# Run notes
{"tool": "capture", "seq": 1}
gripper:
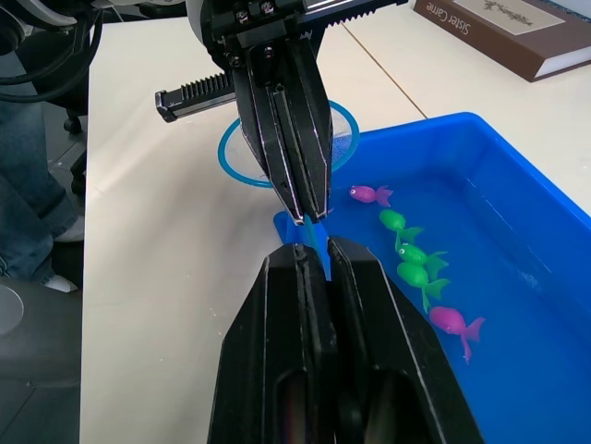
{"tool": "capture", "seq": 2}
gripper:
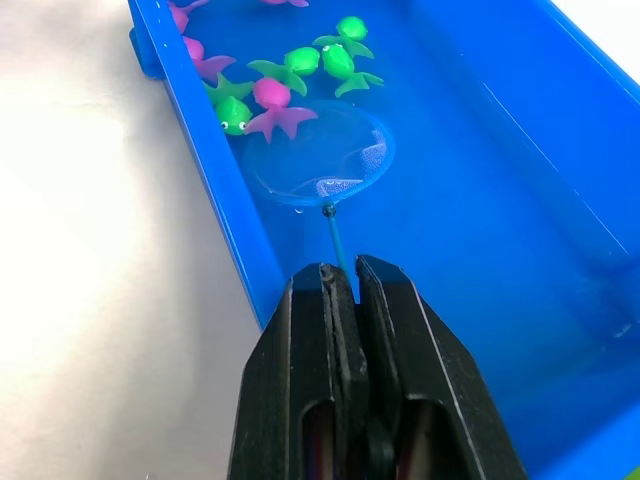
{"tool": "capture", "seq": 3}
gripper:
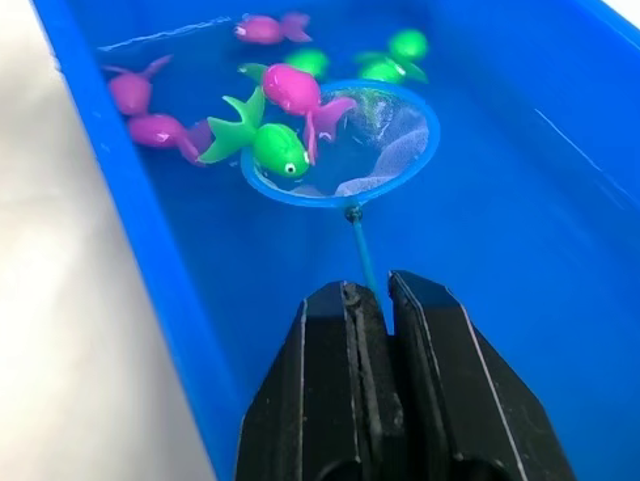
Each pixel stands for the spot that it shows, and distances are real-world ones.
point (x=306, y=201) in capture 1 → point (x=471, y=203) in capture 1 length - 9.2 inches.
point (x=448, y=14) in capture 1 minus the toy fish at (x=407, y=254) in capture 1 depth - 11.8 inches.
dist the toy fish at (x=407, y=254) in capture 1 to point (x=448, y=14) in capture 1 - 19.1 inches.
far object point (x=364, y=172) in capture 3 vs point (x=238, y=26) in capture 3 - Point (x=238, y=26) in capture 3.
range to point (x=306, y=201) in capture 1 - 4.7 inches.
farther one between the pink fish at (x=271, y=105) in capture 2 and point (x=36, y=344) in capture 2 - The pink fish at (x=271, y=105) in capture 2.
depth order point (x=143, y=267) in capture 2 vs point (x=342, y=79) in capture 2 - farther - Point (x=342, y=79) in capture 2.
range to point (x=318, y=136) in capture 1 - 5.0 inches.
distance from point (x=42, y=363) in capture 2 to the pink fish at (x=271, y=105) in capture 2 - 5.6 inches.
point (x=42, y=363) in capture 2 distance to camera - 5.8 inches.
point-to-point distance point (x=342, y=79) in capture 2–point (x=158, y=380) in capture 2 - 6.7 inches.
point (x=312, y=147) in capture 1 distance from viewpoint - 4.9 inches.
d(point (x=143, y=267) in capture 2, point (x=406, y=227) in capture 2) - 4.7 inches.
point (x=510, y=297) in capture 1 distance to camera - 10.0 inches.
